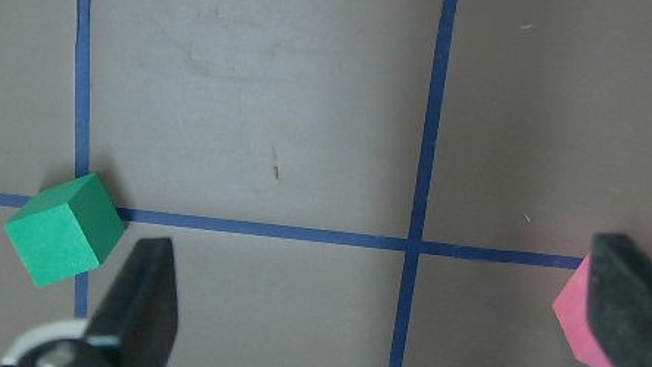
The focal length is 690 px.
> Can you tell me the distance from the gripper's fingers to the green cube @ column 65, row 230? Answer in centimetres. A rough figure will do.
My estimate: 34 cm.
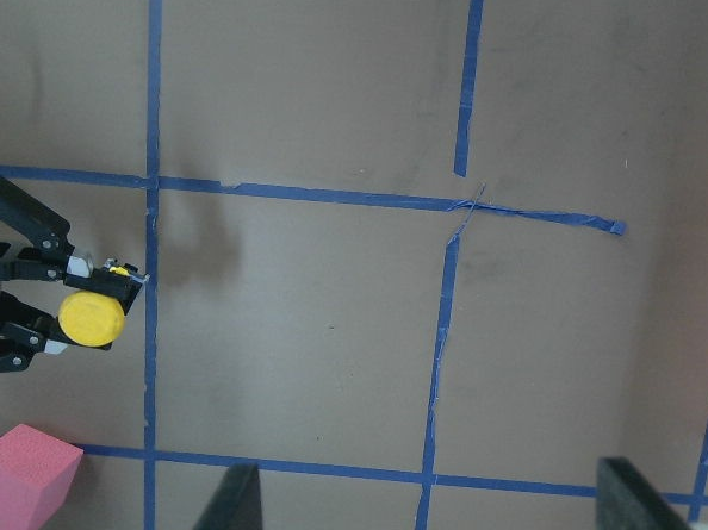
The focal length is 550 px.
> Can you tell me the distance from the gripper's fingers to the pink cube @ column 38, row 463? Answer in centimetres. A rough figure will do.
My estimate: 42 cm.
